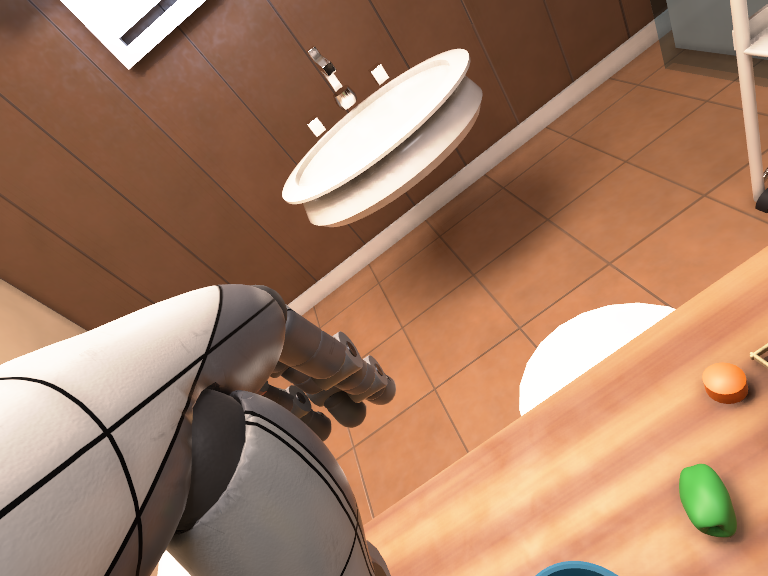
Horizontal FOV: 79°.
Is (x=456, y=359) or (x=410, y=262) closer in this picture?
(x=456, y=359)

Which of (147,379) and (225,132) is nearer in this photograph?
(147,379)

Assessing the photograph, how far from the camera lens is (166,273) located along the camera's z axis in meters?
2.039

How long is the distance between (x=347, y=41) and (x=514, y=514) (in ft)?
5.852

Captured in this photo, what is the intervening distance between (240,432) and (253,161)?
1955mm

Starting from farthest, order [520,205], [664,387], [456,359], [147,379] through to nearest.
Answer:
[520,205] > [456,359] > [664,387] > [147,379]

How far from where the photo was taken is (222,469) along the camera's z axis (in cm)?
7.8

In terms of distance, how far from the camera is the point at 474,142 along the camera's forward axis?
212.4cm

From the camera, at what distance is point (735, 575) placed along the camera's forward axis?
0.993 ft

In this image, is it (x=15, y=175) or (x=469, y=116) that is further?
(x=15, y=175)

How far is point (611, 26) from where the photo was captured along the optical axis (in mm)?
2019

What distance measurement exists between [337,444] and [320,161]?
979 mm

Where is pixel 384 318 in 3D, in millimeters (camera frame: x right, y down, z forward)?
(2, 128, 1958)

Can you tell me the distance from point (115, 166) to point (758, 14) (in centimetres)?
199.4

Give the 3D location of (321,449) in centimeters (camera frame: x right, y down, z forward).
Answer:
(-1.2, 3.2, 9.2)

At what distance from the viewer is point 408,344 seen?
1.780 m

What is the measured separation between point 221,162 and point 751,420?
187.2 centimetres

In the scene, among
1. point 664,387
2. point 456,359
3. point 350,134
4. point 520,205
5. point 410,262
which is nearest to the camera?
point 664,387

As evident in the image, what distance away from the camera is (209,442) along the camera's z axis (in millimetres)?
77

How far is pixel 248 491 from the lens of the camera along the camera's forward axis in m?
0.078

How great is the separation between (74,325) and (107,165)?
2.470ft

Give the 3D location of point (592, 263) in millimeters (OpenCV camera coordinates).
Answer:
(687, -81, 1532)

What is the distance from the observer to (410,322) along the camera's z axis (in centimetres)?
185.1
